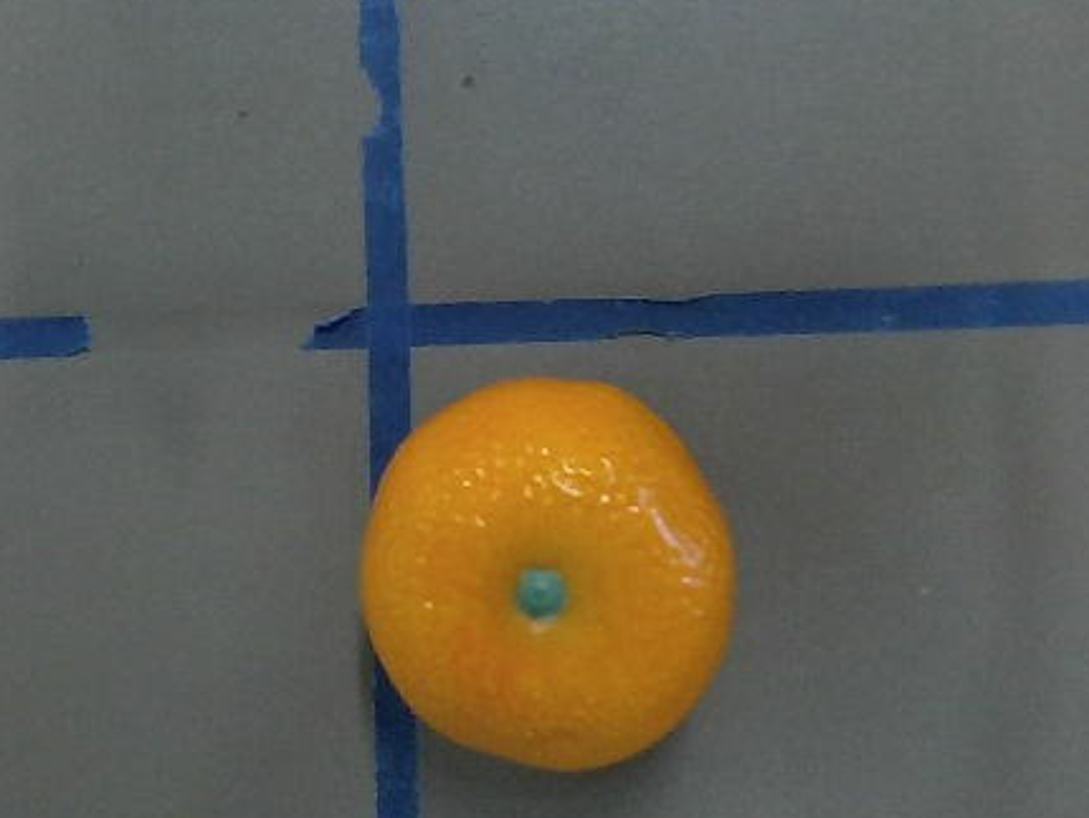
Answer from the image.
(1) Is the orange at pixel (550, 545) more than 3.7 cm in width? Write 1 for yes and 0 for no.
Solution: 1
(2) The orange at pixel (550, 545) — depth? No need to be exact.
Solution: about 21 cm
